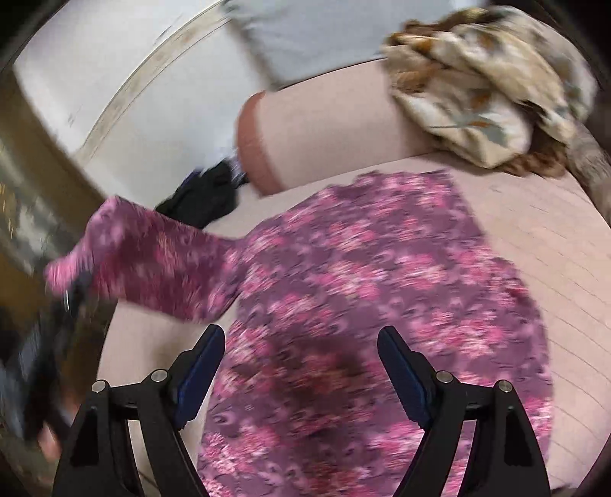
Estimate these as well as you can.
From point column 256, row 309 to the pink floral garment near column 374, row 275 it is 0.160 meters.
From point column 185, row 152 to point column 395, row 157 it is 0.773 meters.
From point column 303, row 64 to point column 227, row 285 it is 0.553 meters.
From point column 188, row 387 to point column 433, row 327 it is 0.226 meters.
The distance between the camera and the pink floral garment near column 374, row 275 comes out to 0.278 meters.
